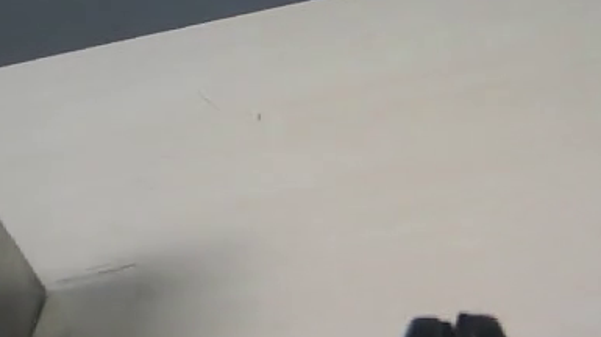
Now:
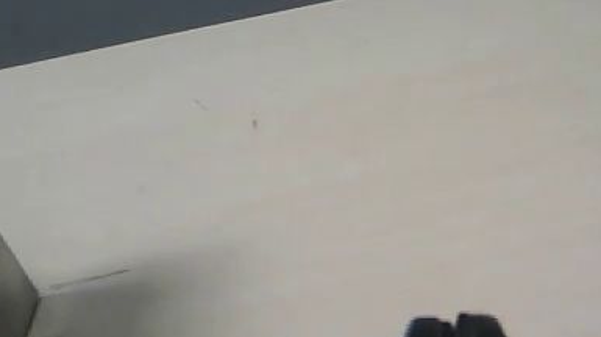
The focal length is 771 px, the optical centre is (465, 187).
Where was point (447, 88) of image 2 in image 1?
[450, 81]
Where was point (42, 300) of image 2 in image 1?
[49, 295]
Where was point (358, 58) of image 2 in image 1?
[361, 52]
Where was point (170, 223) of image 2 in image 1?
[174, 219]
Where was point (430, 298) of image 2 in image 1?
[433, 293]
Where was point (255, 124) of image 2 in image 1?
[258, 118]
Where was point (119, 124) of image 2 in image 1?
[123, 119]
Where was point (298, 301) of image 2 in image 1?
[302, 296]
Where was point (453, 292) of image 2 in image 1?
[456, 286]
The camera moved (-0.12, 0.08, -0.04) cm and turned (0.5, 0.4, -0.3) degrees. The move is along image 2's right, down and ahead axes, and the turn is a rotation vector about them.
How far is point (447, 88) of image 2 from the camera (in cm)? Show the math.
Match in image 1: (450, 81)
Lens distortion: small
With the camera's turn undone = (450, 81) rotated by (-0.5, -0.4, 0.3) degrees = (445, 88)
Disparity in x = 445 − 447 = -2 px, too small to triangulate
Estimated depth ≈ 52.2 cm
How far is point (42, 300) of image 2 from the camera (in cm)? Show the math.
Match in image 1: (49, 295)
Lens distortion: small
With the camera's turn undone = (49, 295) rotated by (-0.5, -0.4, 0.3) degrees = (41, 300)
Disparity in x = 41 − 42 = -1 px, too small to triangulate
Estimated depth ≈ 40.8 cm
